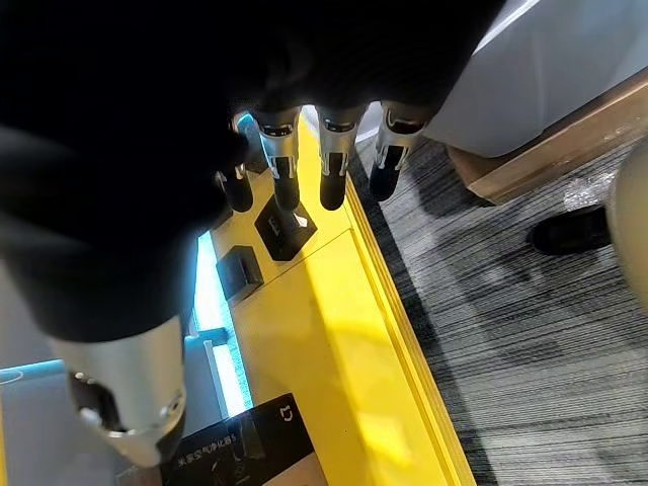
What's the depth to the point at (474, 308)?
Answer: 642 millimeters.
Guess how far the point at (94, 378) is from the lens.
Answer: 79 millimeters.
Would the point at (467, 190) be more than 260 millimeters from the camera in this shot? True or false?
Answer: True.
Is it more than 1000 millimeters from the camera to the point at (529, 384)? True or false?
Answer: False.
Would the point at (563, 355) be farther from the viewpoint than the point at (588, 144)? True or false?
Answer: True.
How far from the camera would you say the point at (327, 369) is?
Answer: 567 millimeters.
